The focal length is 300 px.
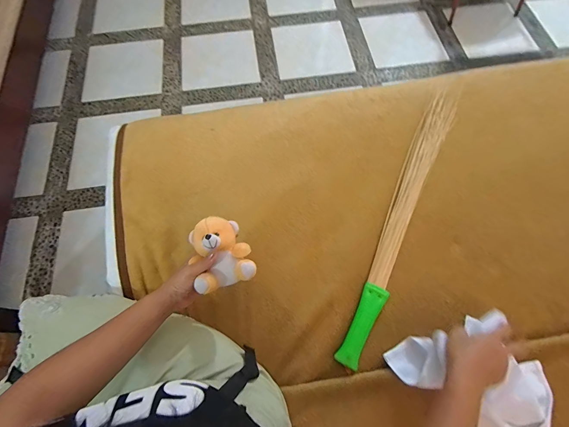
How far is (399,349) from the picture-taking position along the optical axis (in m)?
0.564

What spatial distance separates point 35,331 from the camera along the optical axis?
0.580m

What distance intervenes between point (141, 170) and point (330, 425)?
679 mm

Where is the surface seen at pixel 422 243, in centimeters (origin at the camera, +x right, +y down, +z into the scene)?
(30.8, 6.7, 67.8)

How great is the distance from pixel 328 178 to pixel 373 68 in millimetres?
1209

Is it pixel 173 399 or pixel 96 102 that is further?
pixel 96 102

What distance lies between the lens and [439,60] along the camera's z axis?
166.0 cm

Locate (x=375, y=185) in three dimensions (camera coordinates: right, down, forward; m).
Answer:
(0.212, -0.065, 0.708)

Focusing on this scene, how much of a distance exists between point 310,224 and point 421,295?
271 millimetres

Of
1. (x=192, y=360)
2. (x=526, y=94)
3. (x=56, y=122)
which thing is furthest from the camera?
(x=56, y=122)

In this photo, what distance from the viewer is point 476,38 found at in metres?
1.750

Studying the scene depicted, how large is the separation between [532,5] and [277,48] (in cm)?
159.5

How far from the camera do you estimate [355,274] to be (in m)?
0.622

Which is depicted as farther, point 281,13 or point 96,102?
point 281,13

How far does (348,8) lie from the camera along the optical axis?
1.857m

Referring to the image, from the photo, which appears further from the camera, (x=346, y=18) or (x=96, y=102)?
(x=346, y=18)

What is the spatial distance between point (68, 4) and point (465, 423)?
2883mm

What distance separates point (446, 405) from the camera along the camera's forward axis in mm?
415

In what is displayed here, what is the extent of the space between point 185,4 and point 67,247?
162.5 centimetres

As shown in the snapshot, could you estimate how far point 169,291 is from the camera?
1.618ft

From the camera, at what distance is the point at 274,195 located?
70.0 cm

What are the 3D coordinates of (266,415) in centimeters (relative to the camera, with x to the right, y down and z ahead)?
(-2.7, 30.5, 45.8)

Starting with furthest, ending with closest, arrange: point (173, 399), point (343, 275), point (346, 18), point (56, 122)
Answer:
1. point (346, 18)
2. point (56, 122)
3. point (343, 275)
4. point (173, 399)
